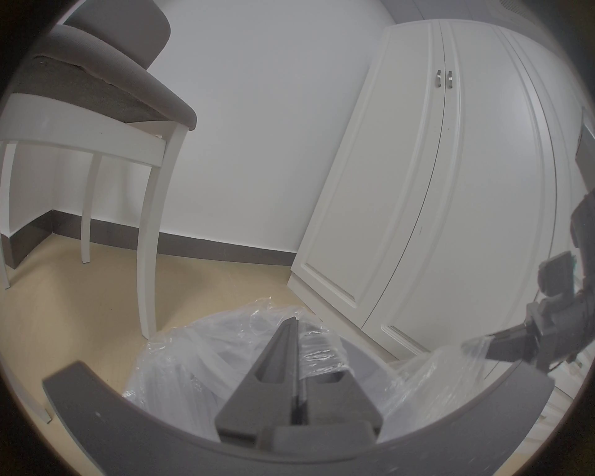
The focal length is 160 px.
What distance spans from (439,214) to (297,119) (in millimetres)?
727

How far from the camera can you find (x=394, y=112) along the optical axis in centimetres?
45.2

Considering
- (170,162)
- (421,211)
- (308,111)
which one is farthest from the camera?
(308,111)

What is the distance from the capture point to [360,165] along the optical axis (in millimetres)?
549

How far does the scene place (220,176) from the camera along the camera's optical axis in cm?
58.5

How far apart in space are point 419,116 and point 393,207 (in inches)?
14.27

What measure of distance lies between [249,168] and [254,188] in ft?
0.30

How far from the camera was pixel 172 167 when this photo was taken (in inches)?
7.41

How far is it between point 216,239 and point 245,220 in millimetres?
160

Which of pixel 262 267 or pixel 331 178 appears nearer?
pixel 331 178

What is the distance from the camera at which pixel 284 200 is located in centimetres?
81.2

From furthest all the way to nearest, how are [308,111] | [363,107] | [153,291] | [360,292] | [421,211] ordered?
[308,111]
[363,107]
[360,292]
[421,211]
[153,291]

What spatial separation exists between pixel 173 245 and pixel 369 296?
76.1 cm

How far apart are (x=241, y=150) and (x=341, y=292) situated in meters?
0.68

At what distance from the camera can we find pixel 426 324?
1.040 ft

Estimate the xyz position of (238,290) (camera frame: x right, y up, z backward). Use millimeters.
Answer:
(-223, -197, -572)

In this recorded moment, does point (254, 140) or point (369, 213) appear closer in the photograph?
point (369, 213)

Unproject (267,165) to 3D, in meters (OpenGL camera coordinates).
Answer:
(-0.132, 0.335, -0.686)

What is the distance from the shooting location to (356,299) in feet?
1.59

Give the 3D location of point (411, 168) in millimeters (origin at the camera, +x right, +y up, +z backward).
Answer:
(358, 221, -409)

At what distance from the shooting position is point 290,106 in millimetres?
626

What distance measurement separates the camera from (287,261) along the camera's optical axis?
0.99 m
